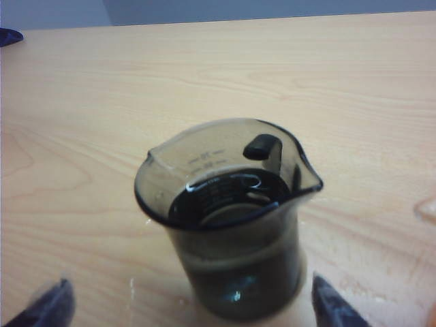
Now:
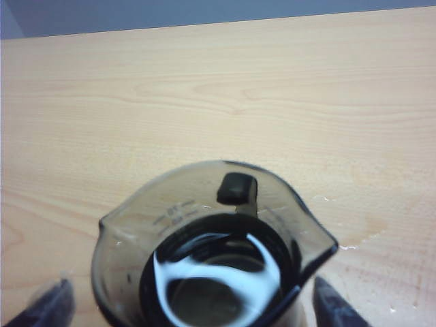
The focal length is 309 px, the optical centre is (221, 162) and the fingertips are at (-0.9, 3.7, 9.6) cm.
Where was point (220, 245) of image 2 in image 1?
[242, 194]
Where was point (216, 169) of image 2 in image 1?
[247, 128]
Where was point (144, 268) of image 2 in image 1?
[177, 196]
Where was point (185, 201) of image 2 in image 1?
[217, 150]
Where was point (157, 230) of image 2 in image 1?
[191, 169]
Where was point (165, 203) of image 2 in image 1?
[200, 149]
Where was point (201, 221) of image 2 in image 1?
[230, 170]
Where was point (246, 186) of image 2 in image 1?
[269, 144]
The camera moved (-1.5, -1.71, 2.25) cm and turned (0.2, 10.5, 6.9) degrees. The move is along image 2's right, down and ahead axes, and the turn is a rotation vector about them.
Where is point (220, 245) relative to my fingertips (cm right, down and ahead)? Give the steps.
Match in image 1: (242, 194)
Lens distortion: small
With the camera's turn undone = (242, 194) rotated by (-0.2, -10.5, -6.9) degrees = (189, 196)
Shift in y = 196 - 245 = -49 px
Pixels from centre = 196 - 162 = 34 px
Depth = (focal length * move down - pixels from centre * move ahead) / shift = (309 * (-1.71) - 34 * 2.25) / (-49) = (-528.39 - 76.5) / (-49) = -604.89 / (-49) = 12.3 cm
Right of the camera = (x - centre x) * depth / focal length = (220 - 221) * 12.3 / 309 = 0.0 cm
Down from the camera = (y - centre y) * depth / focal length = (245 - 162) * 12.3 / 309 = 3.3 cm
Offset = (right, down, depth) - fingertips = (0.0, 3.3, 12.3) - (-0.9, 3.7, 9.6) = (0.9, -0.4, 2.7) cm
If I closed now, would that point be between the fingertips? no
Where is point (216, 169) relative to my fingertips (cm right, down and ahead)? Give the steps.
Match in image 1: (247, 128)
Lens distortion: small
With the camera's turn undone = (247, 128) rotated by (-0.2, -10.5, -6.9) degrees = (186, 130)
Shift in y = 130 - 169 = -39 px
Pixels from centre = 130 - 162 = -32 px
Depth = (focal length * move down - pixels from centre * move ahead) / shift = (309 * (-1.71) - (-32) * 2.25) / (-39) = (-528.39 - (-72)) / (-39) = -456.39 / (-39) = 11.7 cm
Right of the camera = (x - centre x) * depth / focal length = (216 - 221) * 11.7 / 309 = -0.2 cm
Down from the camera = (y - centre y) * depth / focal length = (169 - 162) * 11.7 / 309 = 0.3 cm
Offset = (right, down, depth) - fingertips = (-0.2, 0.3, 11.7) - (-0.9, 3.7, 9.6) = (0.7, -3.4, 2.1) cm
If I closed now, would that point be between the fingertips? no
